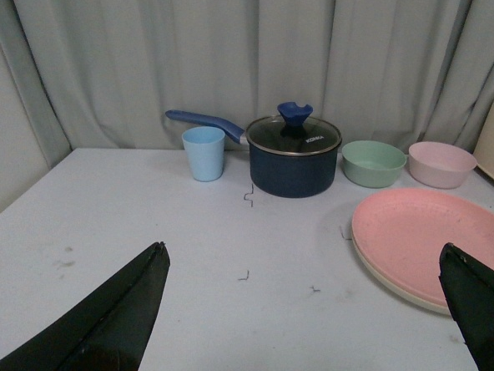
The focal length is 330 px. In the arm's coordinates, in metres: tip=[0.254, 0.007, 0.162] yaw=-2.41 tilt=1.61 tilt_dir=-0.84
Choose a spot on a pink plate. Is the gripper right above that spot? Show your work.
Pink plate: at (403, 226)
Where the gripper would land: below the picture
Offset right in the picture ≈ 0.208 m
Offset up in the picture ≈ 0.327 m
Picture right, in the arm's axes = (cos(yaw), sin(yaw)) = (cos(-2.41), sin(-2.41)) = (-0.744, -0.668)
Picture up, in the arm's axes = (-sin(yaw), cos(yaw)) = (0.668, -0.744)
Move = offset right × picture right + offset up × picture up = 0.208 × (-0.744, -0.668) + 0.327 × (0.668, -0.744) = (0.064, -0.382) m
New position = tip + move = (0.254, 0.007) + (0.064, -0.382) = (0.318, -0.375) m
Distance to move = √(0.064² + (-0.382)²) = 0.387 m
Lined up (within 0.02 m)? 0.387 ≥ 0.02, so no
